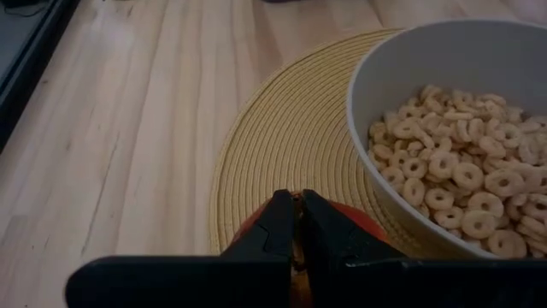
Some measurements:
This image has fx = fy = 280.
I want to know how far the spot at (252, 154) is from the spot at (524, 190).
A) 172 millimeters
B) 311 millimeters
A
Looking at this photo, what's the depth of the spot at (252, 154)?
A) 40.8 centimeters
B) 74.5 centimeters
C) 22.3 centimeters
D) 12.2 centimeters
C
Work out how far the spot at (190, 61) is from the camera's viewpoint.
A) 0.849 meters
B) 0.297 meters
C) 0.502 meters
B
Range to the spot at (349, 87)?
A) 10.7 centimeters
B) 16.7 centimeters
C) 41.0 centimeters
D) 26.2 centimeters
B
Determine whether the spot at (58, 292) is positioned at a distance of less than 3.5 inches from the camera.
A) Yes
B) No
B
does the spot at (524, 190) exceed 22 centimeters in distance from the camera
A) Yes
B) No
B
